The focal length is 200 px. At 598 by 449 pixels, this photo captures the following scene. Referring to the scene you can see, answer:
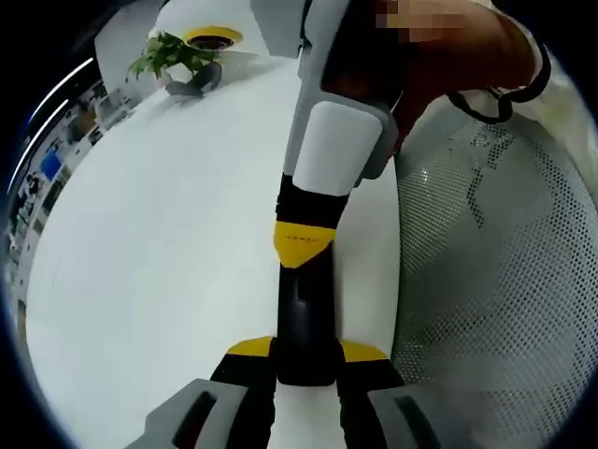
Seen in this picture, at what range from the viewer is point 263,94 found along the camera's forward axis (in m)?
0.327

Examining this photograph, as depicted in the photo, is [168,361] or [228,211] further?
[228,211]

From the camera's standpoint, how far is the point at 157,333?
4.69 inches

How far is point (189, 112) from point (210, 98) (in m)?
0.073

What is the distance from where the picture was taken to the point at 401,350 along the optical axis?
0.121m

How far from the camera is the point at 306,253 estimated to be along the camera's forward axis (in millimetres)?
100

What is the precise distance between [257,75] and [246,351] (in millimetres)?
655

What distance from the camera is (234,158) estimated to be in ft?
0.706

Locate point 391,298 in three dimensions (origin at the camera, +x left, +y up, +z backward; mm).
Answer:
(-63, -46, -137)

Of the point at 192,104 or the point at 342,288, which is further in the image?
the point at 192,104

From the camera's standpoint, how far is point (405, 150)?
0.205 metres

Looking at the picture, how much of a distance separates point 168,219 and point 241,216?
3.53 inches

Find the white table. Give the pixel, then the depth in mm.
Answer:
[159, 253], 156 mm

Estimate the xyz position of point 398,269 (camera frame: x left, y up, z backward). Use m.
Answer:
(-0.074, -0.025, -0.149)

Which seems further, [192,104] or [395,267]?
[192,104]

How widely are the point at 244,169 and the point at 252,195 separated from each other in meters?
0.044

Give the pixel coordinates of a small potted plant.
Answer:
(177, 61)

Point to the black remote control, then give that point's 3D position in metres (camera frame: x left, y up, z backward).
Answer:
[305, 323], at (0.002, -0.050, -0.111)

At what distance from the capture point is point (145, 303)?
0.131m

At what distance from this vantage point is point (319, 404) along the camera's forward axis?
0.332 ft
